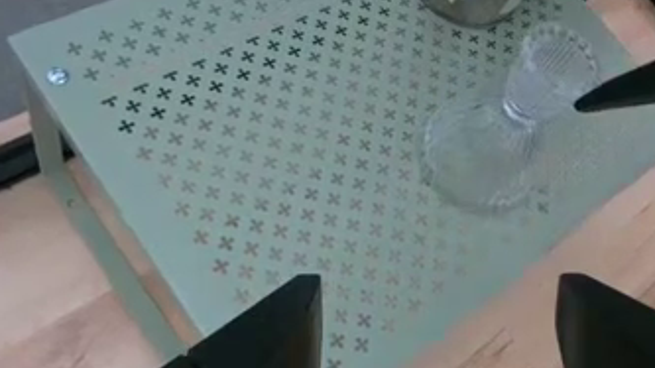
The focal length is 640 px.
Need the closer of the surface at (471, 353) and the surface at (360, 237) to the camera.
Answer: the surface at (360, 237)
The surface at (435, 355) or the surface at (217, 140), which one's closer?
Answer: the surface at (217, 140)
Which one is more in the foreground, the surface at (498, 18) or the surface at (569, 313)?
Answer: the surface at (569, 313)
Estimate the real-world distance between the surface at (435, 355) and the surface at (217, 140). Report lengths in mm. A rough figure will do.
Answer: ~259 millimeters
How far away from the viewer does the surface at (561, 213) sit? Report lengths in mm. A rough figure will do.
Answer: ~350 millimeters
I want to know how far the surface at (360, 237) is from the surface at (498, 18). Report lengths in mm. A rough figure will do.
Answer: ~161 millimeters
If you measured straight from the surface at (569, 313) to the surface at (561, 213) with a ruler, what would you get? Report lengths in mm. A rough figure will do.
Answer: ~270 millimeters
